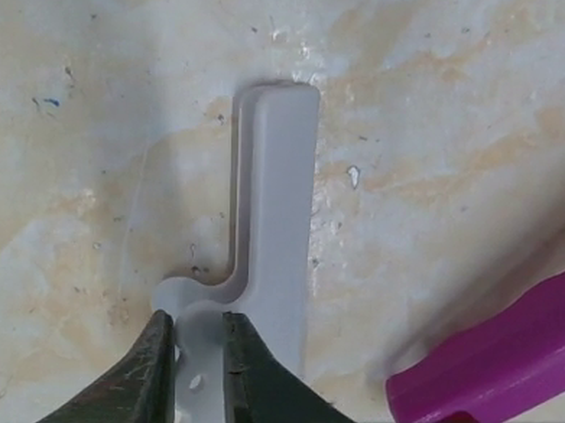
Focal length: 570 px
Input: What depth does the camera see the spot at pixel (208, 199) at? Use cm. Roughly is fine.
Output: 16 centimeters
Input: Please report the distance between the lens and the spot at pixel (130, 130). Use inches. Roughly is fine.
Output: 6 inches
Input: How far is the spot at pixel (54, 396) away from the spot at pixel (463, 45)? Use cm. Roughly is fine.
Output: 15 centimeters
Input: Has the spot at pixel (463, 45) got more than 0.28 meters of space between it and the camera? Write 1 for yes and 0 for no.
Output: 0
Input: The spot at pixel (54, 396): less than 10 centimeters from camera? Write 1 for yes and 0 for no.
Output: 0
